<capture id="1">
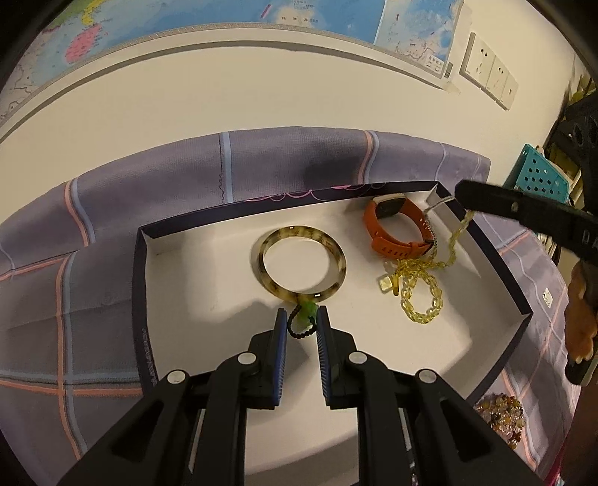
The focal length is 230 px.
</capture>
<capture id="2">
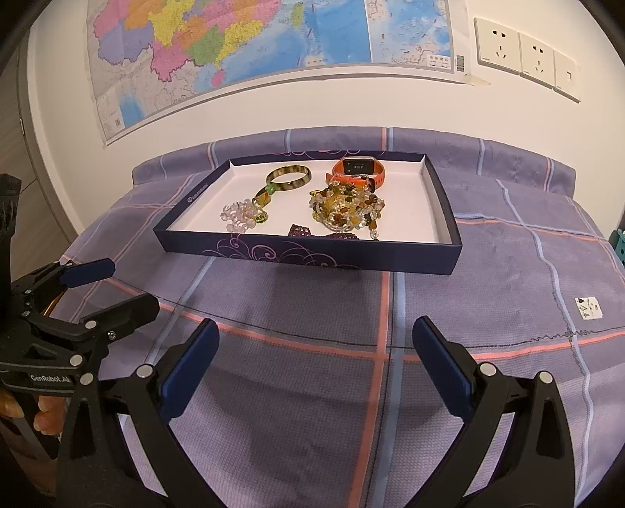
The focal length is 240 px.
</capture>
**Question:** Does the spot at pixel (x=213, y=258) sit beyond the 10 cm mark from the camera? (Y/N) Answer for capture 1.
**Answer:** Y

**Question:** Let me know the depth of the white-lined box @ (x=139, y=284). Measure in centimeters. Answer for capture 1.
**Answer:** It's 11.2 cm away.

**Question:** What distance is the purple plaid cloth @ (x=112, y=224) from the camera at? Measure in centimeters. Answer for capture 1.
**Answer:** It's roughly 17.3 cm from the lens.

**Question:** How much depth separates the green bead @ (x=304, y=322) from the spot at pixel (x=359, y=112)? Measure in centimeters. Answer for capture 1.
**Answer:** Around 9.3 cm deeper.

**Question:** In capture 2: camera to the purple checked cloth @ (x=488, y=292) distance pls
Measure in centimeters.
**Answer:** Estimated at 15.0 cm.

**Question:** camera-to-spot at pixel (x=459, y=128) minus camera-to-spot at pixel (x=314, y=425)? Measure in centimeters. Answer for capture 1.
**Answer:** My estimate is 18.8 cm.

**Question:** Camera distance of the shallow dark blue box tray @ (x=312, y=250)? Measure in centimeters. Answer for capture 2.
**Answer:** I'd say 18.6 cm.

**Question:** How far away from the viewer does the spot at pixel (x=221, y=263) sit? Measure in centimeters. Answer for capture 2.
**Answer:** Roughly 21.7 cm.

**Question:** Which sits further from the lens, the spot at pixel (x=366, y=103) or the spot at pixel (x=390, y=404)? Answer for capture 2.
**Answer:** The spot at pixel (x=366, y=103) is the more distant one.

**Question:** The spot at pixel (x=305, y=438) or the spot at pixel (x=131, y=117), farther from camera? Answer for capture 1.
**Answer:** I'd go with the spot at pixel (x=131, y=117).

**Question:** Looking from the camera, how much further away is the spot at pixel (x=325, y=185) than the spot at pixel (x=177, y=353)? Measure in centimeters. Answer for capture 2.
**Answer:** Something like 22.4 cm.

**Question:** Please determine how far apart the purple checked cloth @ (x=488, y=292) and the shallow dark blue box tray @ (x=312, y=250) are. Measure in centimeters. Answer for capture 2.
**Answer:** Straight line: 14.6 cm.

